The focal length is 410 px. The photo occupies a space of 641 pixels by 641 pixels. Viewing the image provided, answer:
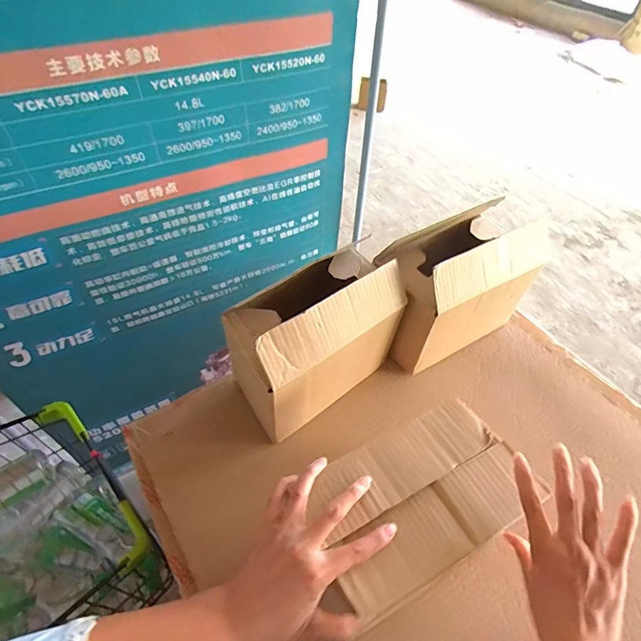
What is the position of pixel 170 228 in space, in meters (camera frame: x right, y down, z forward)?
(-0.275, -0.168, 0.757)

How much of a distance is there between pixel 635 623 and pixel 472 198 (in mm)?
2264

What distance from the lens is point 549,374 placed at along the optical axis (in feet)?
2.249

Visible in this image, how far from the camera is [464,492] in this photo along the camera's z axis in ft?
1.339

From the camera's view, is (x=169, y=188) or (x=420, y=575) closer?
(x=420, y=575)

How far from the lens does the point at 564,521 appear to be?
365 mm

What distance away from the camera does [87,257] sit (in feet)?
2.371

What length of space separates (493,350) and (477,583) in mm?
363

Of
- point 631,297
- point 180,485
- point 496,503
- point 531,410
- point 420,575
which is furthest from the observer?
point 631,297

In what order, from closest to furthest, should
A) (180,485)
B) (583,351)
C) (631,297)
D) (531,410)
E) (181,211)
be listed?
1. (180,485)
2. (531,410)
3. (181,211)
4. (583,351)
5. (631,297)

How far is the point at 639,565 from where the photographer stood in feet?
1.677

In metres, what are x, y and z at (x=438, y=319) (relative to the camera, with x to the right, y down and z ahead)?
(0.159, -0.001, 0.558)

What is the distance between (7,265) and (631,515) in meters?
0.890

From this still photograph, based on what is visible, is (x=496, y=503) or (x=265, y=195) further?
(x=265, y=195)

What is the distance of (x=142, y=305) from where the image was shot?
84.2 cm

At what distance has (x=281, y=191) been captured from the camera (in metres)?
0.821

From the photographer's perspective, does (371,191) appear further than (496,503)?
Yes

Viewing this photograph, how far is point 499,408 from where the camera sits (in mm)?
650

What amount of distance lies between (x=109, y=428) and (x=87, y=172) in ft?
2.254

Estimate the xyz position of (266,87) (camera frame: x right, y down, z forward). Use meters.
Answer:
(-0.088, -0.379, 0.677)

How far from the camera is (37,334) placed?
783mm

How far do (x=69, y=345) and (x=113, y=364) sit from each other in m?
0.118

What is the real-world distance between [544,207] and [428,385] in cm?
205.3
